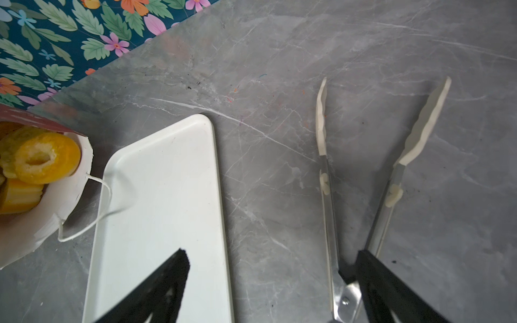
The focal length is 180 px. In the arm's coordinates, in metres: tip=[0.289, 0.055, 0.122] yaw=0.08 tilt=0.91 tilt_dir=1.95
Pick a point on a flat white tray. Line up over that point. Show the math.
Flat white tray: at (156, 196)
Spot straight below the gripper: (306, 247)
Error right in the image ~ -0.220 m
Error up in the image ~ 0.065 m
Image right, in the arm's axes = (cos(yaw), sin(yaw)) = (cos(0.08), sin(0.08)) = (0.997, 0.080)
Image up, in the arm's axes = (-sin(yaw), cos(yaw)) = (-0.080, 0.997)
Move = error right * image right + error up * image up = -0.220 * (0.997, 0.080) + 0.065 * (-0.080, 0.997) = (-0.225, 0.047) m
Goal = tip + move = (0.289, 0.055) + (-0.225, 0.047) = (0.064, 0.102) m
Length of the move = sqrt((-0.225)**2 + 0.047**2) = 0.230 m
Lined up to begin with (within 0.02 m)? 0.230 >= 0.02, so no
